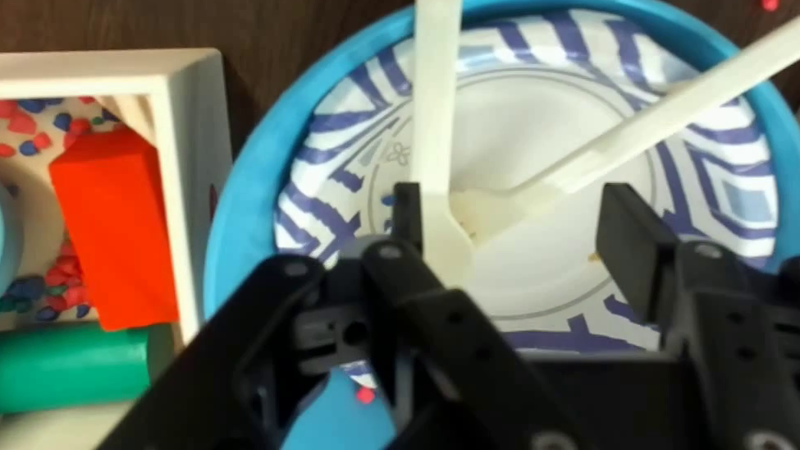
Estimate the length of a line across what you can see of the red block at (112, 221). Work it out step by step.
Real span: about 6.4 cm
Endpoints: (98, 133), (130, 328)
Span in pixels = sqrt((130 - 98)^2 + (328 - 133)^2) = 198 px
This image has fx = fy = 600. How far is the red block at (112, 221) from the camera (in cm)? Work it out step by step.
Depth = focal length * real span / span in pixels = 600 * 6.4 / 198 = 19.4 cm
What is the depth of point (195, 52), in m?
0.196
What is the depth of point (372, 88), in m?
0.156
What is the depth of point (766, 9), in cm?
21.7
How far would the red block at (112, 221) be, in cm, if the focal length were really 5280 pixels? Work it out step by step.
Depth = focal length * real span / span in pixels = 5280 * 6.4 / 198 = 170.7 cm
